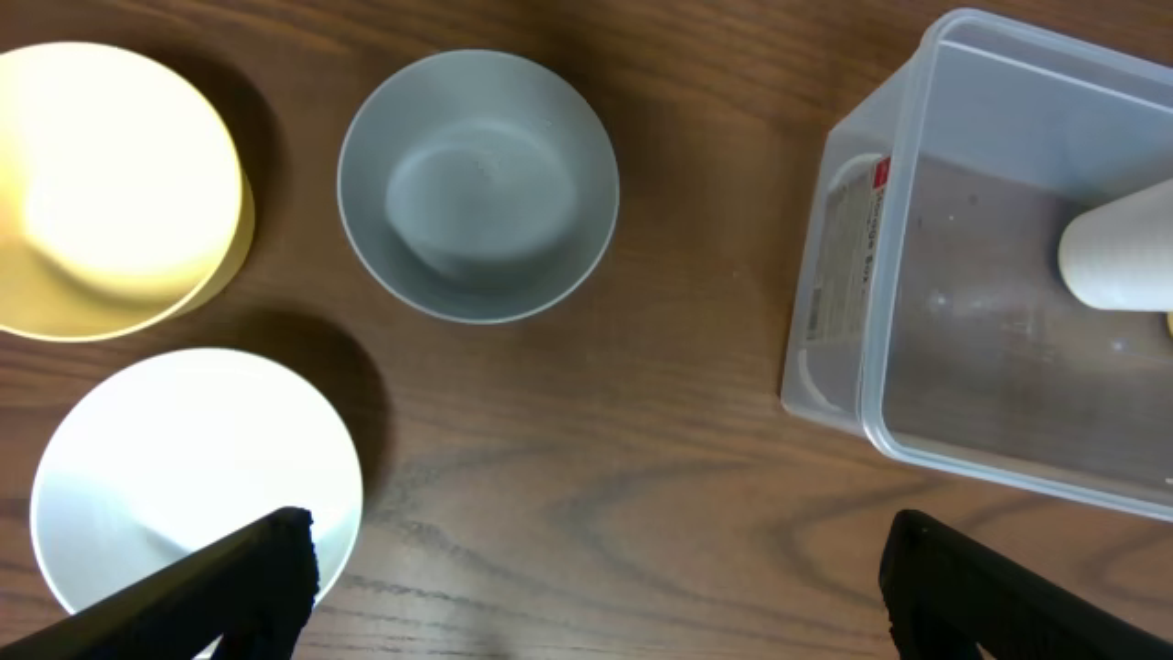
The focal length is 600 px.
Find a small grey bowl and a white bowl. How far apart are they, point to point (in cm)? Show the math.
Small grey bowl: pixel (479, 171), depth: about 30.0 cm
White bowl: pixel (202, 442), depth: about 27.2 cm
Gap across the image: about 18.0 cm
Depth gap = 30.0 - 27.2 = 2.8 cm
Total distance = sqrt(gap across the image^2 + depth gap^2) = sqrt(18.0^2 + 2.8^2) = 18.2 cm
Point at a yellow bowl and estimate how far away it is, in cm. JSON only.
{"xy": [123, 186], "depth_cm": 27.4}
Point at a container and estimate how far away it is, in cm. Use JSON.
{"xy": [999, 384], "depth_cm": 33.9}
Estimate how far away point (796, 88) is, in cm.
33.2
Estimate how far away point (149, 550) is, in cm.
26.2
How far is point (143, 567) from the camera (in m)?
0.26
